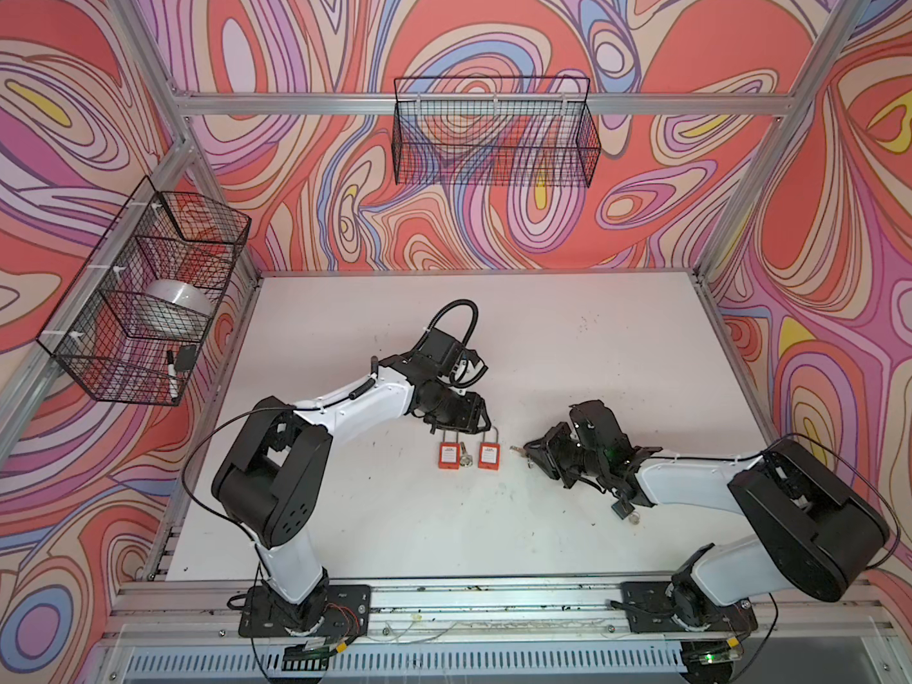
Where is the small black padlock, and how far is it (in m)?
(623, 508), 0.850 m
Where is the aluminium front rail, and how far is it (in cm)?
(180, 612), 75.3 cm
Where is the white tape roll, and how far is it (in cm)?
(182, 310), 71.6 cm
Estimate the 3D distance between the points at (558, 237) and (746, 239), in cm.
43.6
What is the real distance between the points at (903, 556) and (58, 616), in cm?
122.2
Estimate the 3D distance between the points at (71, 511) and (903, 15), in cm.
144.7
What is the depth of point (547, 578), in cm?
78.5
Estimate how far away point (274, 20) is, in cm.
83.5
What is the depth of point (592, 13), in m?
0.843
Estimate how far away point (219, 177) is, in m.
1.044
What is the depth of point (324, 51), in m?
0.878
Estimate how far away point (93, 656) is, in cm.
70.3
